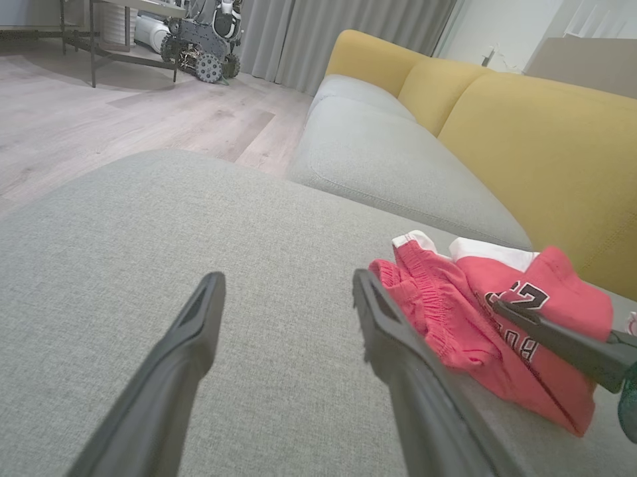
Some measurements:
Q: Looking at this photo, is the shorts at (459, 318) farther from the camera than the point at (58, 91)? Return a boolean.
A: false
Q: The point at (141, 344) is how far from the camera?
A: 19.6 cm
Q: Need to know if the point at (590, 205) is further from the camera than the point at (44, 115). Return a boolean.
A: false
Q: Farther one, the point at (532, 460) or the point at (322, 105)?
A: the point at (322, 105)
